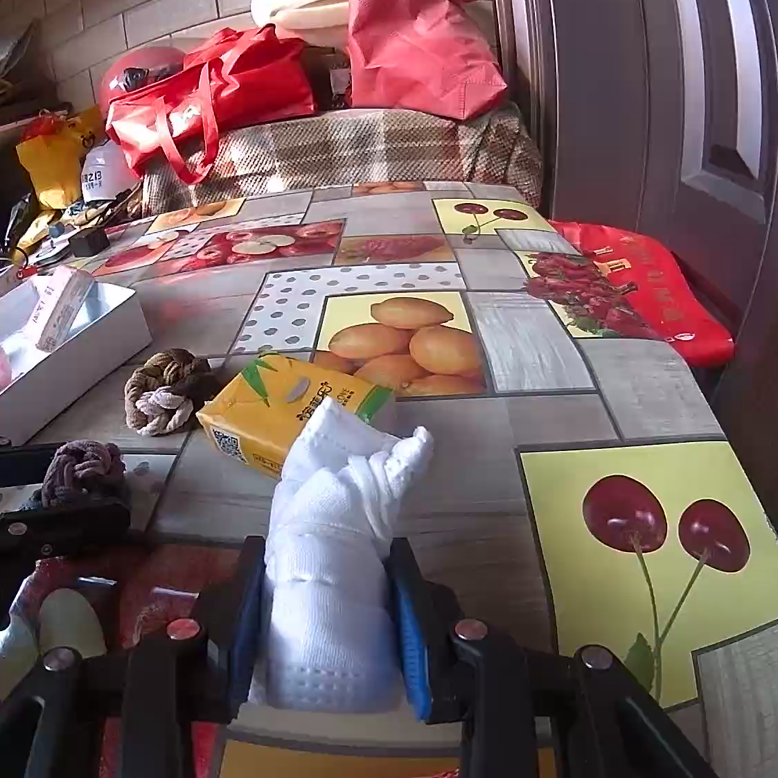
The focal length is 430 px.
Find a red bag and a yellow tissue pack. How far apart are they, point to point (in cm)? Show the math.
Red bag: pixel (237, 80), depth: about 52.3 cm
Yellow tissue pack: pixel (260, 411), depth: about 17.8 cm
Difference across the image: about 60.9 cm
Depth difference = 52.3 - 17.8 = 34.5 cm
Straight-line distance = sqrt(difference across the image^2 + depth difference^2) = sqrt(60.9^2 + 34.5^2) = 70.0 cm
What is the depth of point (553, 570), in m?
0.13
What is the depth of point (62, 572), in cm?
15.7
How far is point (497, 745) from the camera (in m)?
0.05
